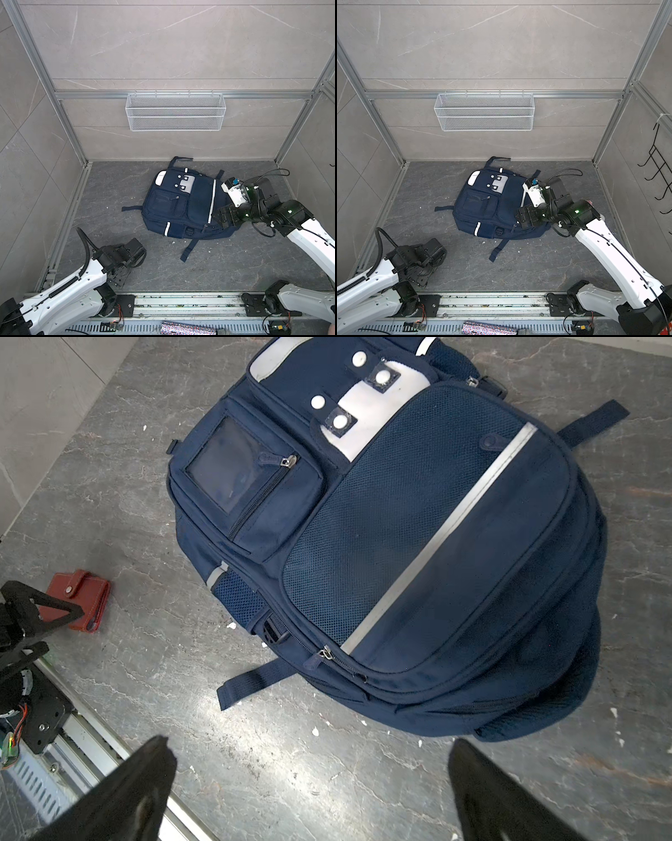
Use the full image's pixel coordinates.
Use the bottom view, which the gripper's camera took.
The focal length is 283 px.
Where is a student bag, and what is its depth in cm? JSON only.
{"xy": [404, 533], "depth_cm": 22.9}
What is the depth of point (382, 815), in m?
0.286
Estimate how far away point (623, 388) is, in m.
0.328
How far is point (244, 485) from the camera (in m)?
0.289
